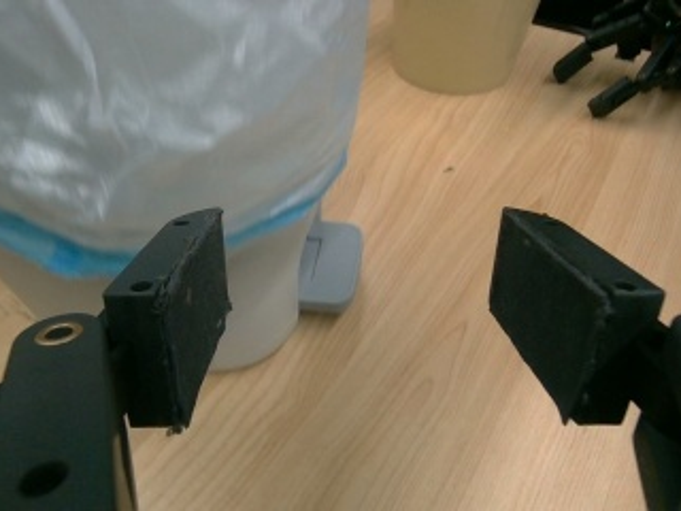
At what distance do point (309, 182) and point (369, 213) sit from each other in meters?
0.199

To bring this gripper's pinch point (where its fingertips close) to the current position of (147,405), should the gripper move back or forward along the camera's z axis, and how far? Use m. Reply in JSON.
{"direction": "back", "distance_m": 0.032}

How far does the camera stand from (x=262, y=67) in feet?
0.403

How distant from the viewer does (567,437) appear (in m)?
0.257

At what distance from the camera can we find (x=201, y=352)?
92mm

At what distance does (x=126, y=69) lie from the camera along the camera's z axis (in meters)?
0.112

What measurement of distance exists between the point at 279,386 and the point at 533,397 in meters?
0.149

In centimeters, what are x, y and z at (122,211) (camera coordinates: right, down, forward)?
(-6.2, -1.2, 13.0)

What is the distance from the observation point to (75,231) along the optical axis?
0.449 ft

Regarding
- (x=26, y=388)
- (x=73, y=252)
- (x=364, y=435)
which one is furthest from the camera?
(x=364, y=435)

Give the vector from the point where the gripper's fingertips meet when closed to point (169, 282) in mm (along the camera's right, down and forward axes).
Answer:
(-37, 3, -33)

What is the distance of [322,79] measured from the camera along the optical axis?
14.7 cm

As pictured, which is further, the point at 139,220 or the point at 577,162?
the point at 577,162

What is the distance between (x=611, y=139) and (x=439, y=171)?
177 millimetres

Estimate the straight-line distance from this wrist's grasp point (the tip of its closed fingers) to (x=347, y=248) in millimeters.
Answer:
195

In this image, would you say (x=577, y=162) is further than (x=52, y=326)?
Yes

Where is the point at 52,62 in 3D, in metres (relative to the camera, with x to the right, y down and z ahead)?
(-0.070, -0.047, 0.110)

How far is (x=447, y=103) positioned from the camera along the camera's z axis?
48.1 cm

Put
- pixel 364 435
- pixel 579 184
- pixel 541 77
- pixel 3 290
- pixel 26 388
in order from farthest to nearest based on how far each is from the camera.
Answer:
1. pixel 541 77
2. pixel 579 184
3. pixel 3 290
4. pixel 364 435
5. pixel 26 388

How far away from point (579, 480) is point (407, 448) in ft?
0.295

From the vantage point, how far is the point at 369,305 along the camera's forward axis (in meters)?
0.314

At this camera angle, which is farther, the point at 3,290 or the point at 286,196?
the point at 3,290

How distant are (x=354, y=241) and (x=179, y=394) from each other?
0.770 ft

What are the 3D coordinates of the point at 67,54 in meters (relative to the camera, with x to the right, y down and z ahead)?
(-0.066, -0.048, 0.109)

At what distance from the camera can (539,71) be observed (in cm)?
52.7

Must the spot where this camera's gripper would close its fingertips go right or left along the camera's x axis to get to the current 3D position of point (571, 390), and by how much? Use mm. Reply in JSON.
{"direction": "right", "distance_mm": 34}
